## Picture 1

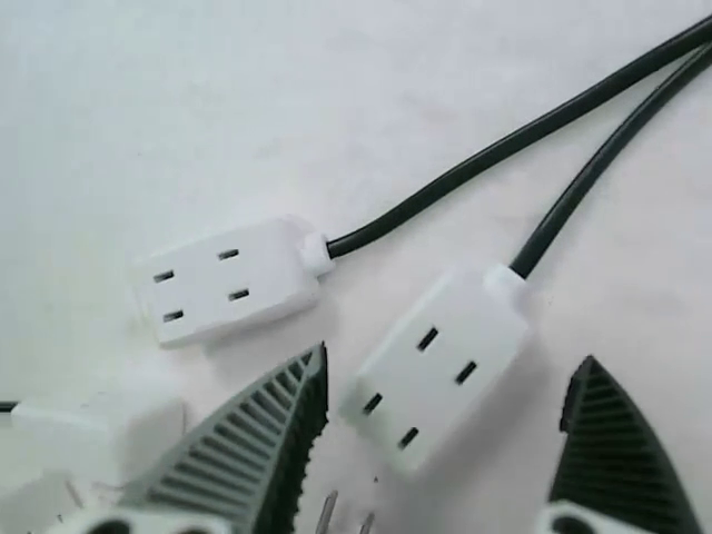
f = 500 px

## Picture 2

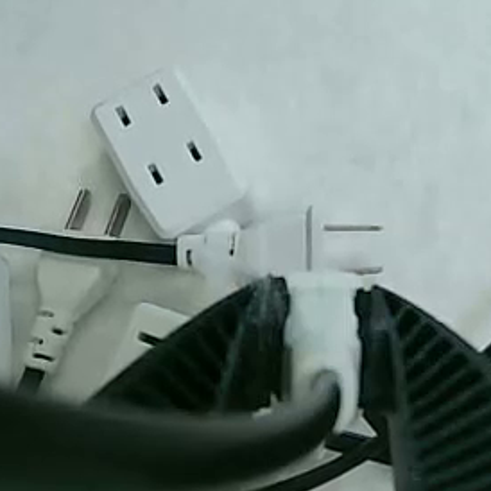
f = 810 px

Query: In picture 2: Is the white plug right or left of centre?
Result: Left
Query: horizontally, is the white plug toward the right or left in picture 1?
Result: Left
